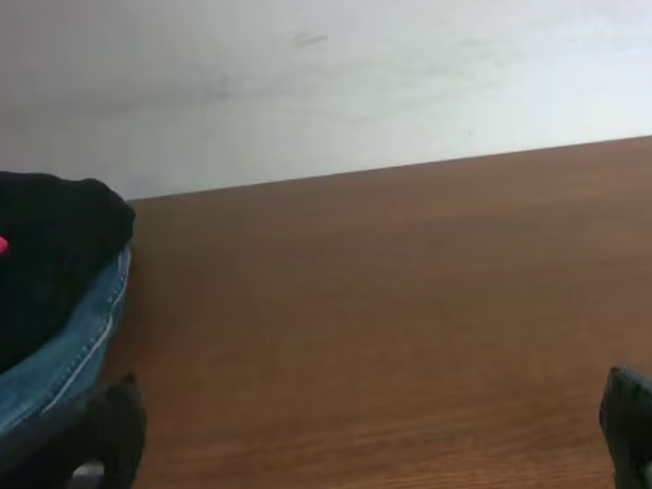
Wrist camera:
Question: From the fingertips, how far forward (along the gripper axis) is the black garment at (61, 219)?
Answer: Roughly 25.2 cm

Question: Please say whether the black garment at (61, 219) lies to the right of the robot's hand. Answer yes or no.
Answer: No

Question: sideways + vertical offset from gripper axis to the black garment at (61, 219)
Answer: Left by 23.9 cm; down by 8.0 cm

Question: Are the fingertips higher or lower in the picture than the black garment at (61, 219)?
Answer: Lower

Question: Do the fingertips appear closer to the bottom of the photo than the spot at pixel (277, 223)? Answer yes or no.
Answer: Yes

